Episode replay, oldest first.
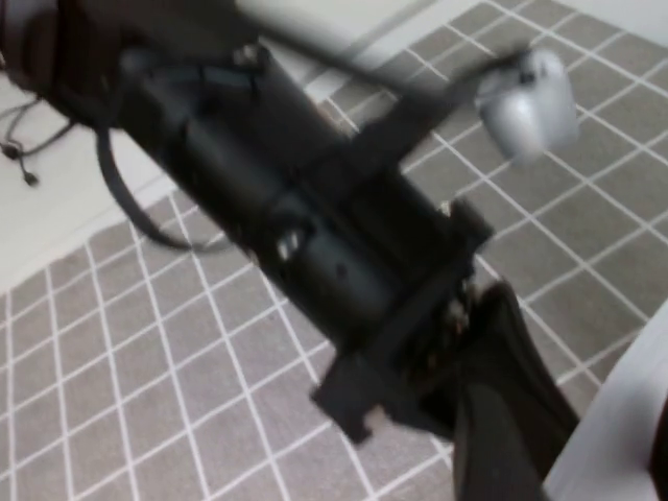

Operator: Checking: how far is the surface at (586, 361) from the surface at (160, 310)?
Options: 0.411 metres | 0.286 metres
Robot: 0.286 metres
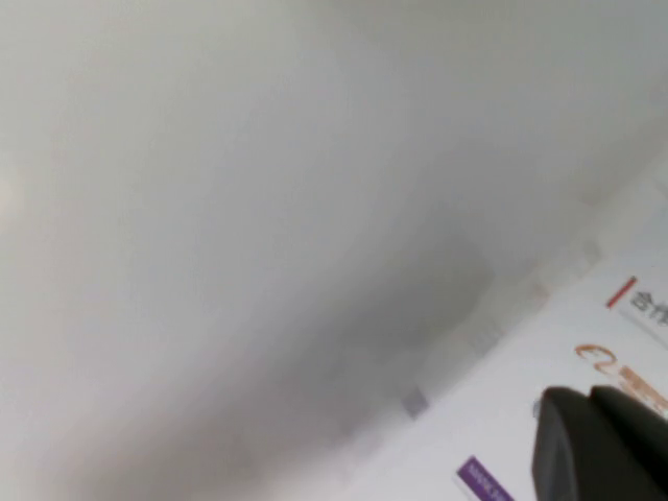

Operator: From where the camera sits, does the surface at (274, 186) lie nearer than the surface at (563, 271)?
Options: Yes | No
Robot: No
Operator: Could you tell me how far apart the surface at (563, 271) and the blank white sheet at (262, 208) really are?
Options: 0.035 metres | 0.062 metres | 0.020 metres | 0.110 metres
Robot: 0.110 metres
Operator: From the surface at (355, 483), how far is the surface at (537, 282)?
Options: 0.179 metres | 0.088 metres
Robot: 0.088 metres
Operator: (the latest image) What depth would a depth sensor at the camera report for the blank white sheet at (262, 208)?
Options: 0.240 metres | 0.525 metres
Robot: 0.240 metres
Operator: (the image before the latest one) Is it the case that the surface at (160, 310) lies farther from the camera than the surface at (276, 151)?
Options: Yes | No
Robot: Yes
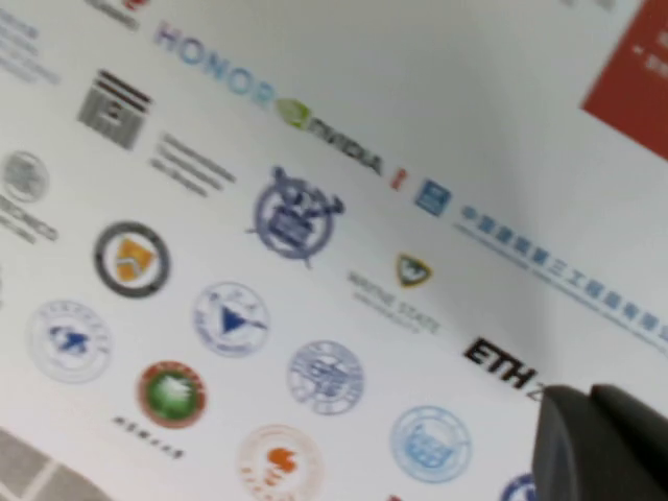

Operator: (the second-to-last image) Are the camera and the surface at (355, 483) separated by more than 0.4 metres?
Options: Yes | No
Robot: No
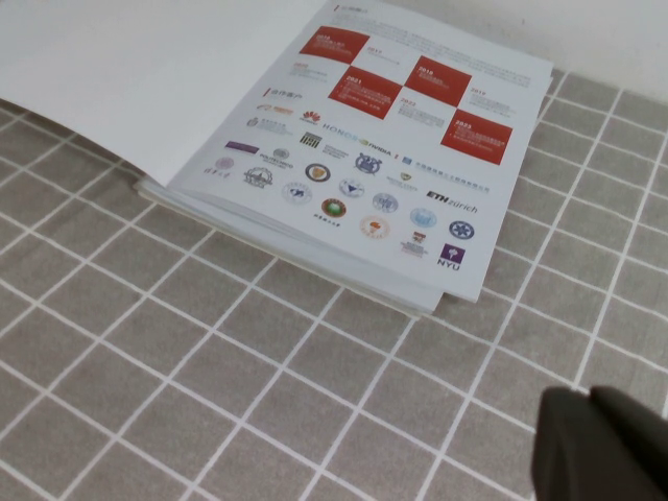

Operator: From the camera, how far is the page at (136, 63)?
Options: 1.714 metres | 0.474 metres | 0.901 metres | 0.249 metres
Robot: 0.474 metres
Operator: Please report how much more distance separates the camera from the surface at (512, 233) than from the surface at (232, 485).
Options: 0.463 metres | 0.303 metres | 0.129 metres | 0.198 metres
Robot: 0.129 metres
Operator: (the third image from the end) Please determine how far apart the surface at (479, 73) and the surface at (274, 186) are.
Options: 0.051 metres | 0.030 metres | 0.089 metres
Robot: 0.089 metres
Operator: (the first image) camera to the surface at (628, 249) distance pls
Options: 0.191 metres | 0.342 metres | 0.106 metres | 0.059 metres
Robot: 0.342 metres
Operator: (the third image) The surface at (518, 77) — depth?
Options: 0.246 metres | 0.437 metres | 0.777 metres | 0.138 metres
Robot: 0.138 metres
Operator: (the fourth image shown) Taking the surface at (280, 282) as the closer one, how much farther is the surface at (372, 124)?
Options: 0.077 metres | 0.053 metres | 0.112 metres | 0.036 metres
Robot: 0.077 metres
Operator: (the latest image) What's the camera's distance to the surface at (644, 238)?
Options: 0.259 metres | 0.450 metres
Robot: 0.450 metres
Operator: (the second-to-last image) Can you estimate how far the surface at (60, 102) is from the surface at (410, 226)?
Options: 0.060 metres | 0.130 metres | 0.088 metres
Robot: 0.088 metres
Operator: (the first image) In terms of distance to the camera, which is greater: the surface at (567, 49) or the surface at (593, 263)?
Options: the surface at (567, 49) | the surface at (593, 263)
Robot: the surface at (567, 49)
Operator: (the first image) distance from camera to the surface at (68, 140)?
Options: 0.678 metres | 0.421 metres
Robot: 0.678 metres
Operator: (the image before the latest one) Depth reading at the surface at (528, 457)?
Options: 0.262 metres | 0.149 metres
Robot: 0.149 metres
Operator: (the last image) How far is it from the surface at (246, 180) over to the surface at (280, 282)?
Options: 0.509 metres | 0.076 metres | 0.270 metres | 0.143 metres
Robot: 0.076 metres
